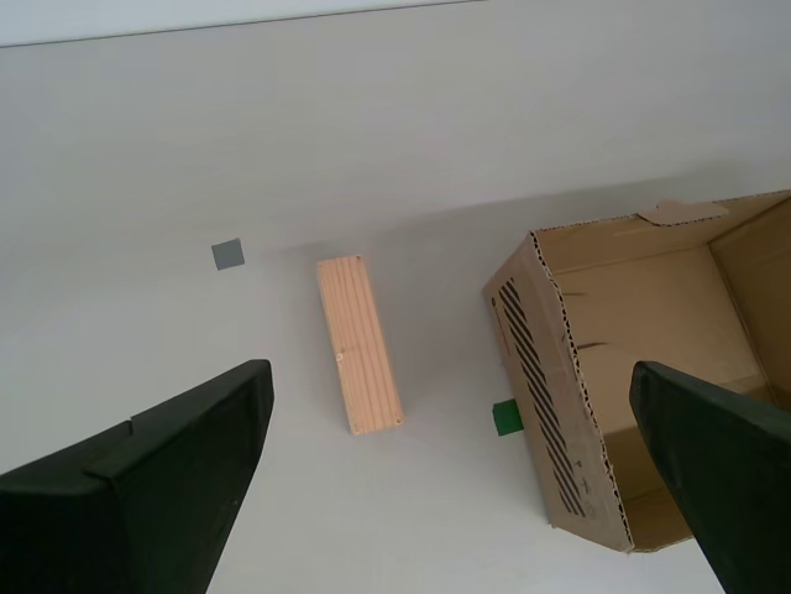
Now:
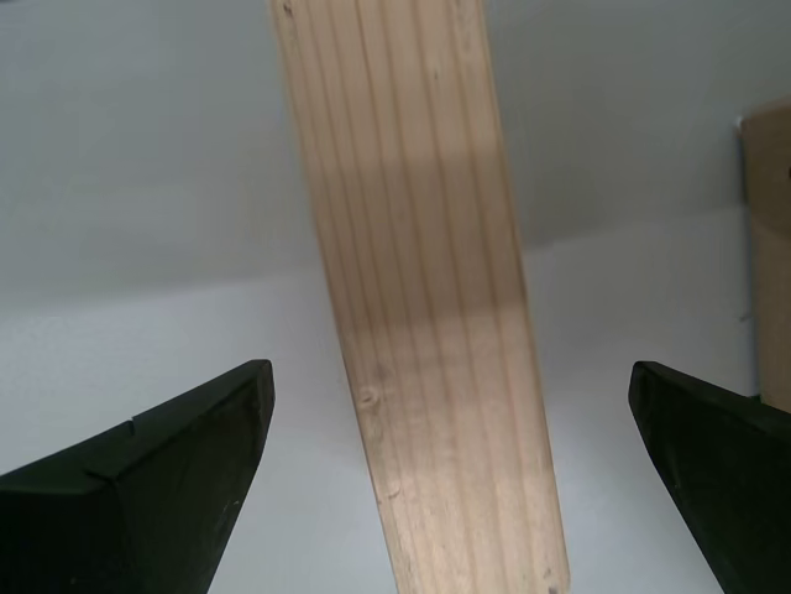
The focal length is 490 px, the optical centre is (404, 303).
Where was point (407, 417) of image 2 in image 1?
[349, 362]
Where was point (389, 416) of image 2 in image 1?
[345, 362]
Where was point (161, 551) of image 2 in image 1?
on the gripper
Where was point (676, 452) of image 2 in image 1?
on the gripper
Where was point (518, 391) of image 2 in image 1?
[380, 355]
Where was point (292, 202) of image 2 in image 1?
[316, 324]
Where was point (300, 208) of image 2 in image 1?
[319, 326]
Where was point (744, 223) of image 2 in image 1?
[490, 326]
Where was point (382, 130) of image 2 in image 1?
[342, 290]
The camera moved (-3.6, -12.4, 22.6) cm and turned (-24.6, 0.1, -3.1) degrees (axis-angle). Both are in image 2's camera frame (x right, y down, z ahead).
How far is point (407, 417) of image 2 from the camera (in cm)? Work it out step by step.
Same point in image 1: (349, 362)
Lens distortion: small
Corrected for the turn = (349, 362) rotated by (24.6, -0.1, 3.1) degrees = (348, 143)
Parallax in y = 143 − 417 = -274 px
Pixels from centre = 143 − 303 = -160 px
Depth = (focal length × move down − pixels from centre × move ahead) / parallax = (490 × (-12.4) − (-160) × 22.6) / (-274) = (-6076 − (-3616)) / (-274) = -2460 / (-274) = 9.0 cm
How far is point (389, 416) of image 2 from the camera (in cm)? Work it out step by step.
Same point in image 1: (345, 362)
Lens distortion: small
Corrected for the turn = (345, 362) rotated by (24.6, -0.1, 3.1) degrees = (344, 143)
Parallax in y = 143 − 416 = -273 px
Pixels from centre = 143 − 303 = -160 px
Depth = (focal length × move down − pixels from centre × move ahead) / parallax = (490 × (-12.4) − (-160) × 22.6) / (-273) = (-6076 − (-3616)) / (-273) = -2460 / (-273) = 9.0 cm
